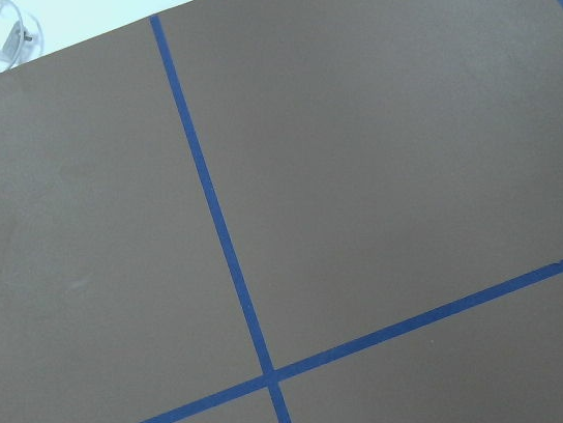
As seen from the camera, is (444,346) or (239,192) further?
(239,192)

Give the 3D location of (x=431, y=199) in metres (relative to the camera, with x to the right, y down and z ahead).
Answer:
(0.135, -0.011, 0.432)

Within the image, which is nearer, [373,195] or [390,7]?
[373,195]

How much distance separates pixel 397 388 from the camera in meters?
0.39

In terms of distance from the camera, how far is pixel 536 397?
378 millimetres

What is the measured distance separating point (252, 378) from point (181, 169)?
8.07 inches

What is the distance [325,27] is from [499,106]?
18.8 centimetres

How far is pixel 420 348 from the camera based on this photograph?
15.66 inches

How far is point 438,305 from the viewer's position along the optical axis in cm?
40.6

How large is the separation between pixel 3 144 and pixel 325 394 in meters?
0.40

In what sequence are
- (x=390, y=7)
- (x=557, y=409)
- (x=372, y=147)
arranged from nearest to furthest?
(x=557, y=409), (x=372, y=147), (x=390, y=7)

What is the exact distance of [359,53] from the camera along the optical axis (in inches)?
18.97

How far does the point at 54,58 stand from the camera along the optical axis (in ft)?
1.70

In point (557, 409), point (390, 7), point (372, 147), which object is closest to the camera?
point (557, 409)

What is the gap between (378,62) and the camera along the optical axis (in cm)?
47.7

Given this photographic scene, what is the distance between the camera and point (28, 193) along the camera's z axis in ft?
1.56

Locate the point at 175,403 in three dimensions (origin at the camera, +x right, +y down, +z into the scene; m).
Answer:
(-0.090, 0.163, 0.405)

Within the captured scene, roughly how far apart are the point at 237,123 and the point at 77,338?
9.71 inches

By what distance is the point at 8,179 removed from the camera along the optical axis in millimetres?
483

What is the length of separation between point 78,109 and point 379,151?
0.31 meters

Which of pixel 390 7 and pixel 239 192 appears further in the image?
pixel 390 7

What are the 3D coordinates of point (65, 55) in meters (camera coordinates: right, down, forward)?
(-0.228, -0.165, 0.519)

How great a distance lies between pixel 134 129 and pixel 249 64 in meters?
0.13
